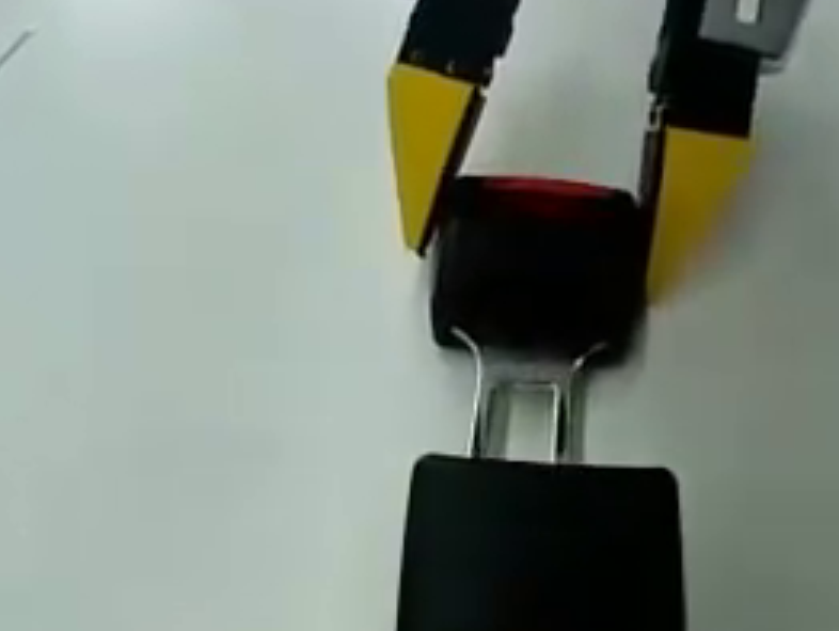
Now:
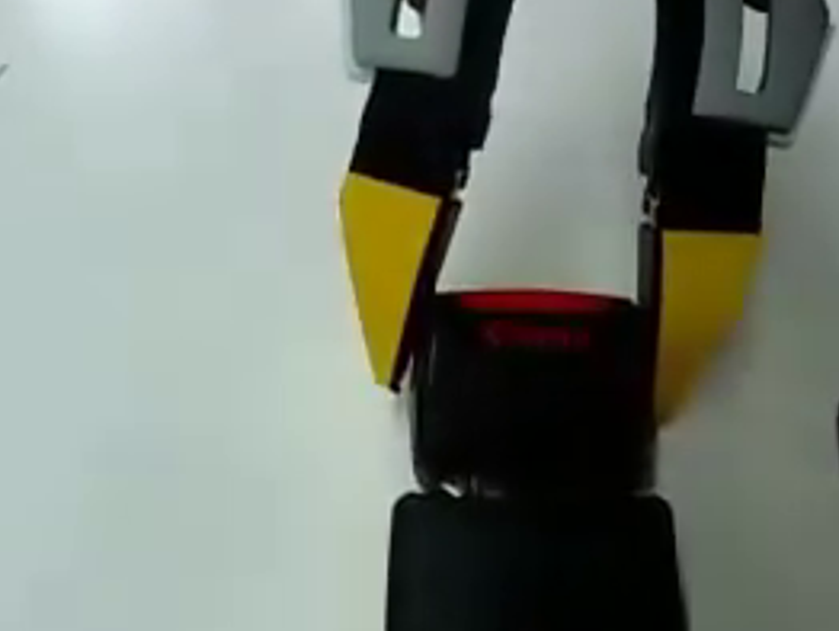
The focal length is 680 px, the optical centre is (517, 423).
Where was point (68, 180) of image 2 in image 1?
[87, 152]
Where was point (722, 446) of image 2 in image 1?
[737, 458]
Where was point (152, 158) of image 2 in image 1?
[173, 134]
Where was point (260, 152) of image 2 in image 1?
[284, 134]
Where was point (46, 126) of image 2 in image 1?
[66, 96]
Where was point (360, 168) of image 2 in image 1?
moved
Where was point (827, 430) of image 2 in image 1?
out of view
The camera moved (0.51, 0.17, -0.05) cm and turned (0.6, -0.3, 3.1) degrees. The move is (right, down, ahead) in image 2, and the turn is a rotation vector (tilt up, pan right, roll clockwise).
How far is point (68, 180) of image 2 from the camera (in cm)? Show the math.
In image 1: (87, 152)
Lens distortion: too large to triangulate
Depth by eye ≈ 21.2 cm
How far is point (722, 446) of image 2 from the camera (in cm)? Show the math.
In image 1: (737, 458)
Lens distortion: small
Without the rotation = (737, 458) rotated by (-0.6, 0.3, -3.1) degrees = (743, 453)
Parallax in x = 743 - 722 = 21 px
Pixels from centre = 743 - 517 = 226 px
Depth = (focal length × move right - pixels from centre × move ahead) / parallax = (680 × 0.51 - 226 × (-0.05)) / 21 = (346.8 - (-11.3)) / 21 = 358.1 / 21 = 17.1 cm
